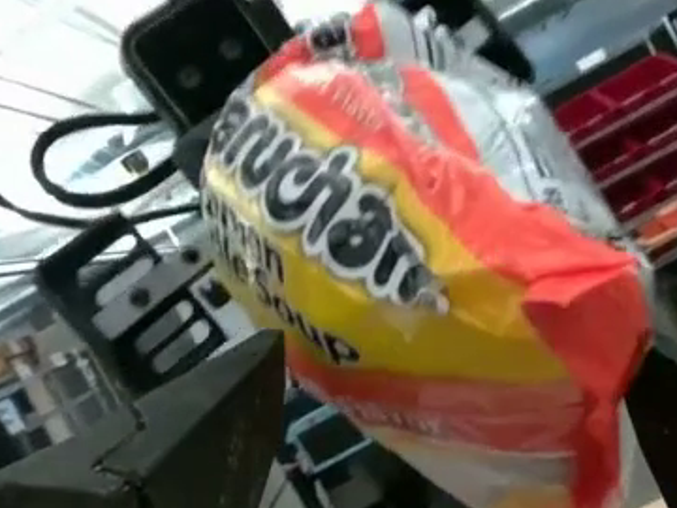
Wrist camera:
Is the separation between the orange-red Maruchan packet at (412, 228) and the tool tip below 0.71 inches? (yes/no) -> no
